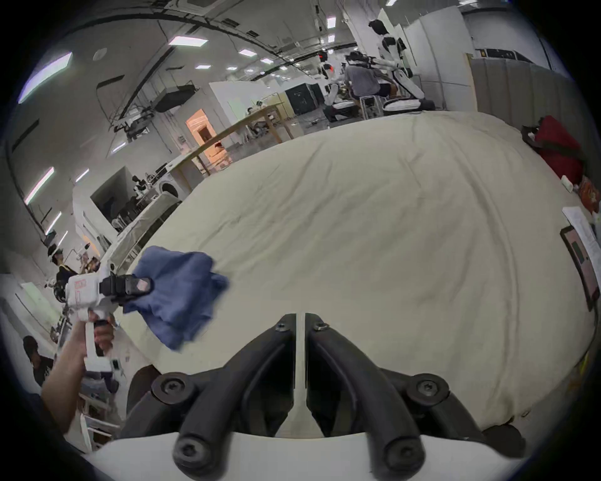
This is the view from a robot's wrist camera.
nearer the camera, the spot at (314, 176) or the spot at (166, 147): The spot at (314, 176)
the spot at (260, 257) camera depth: 0.30 metres
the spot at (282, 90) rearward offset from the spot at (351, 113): 2.73 metres
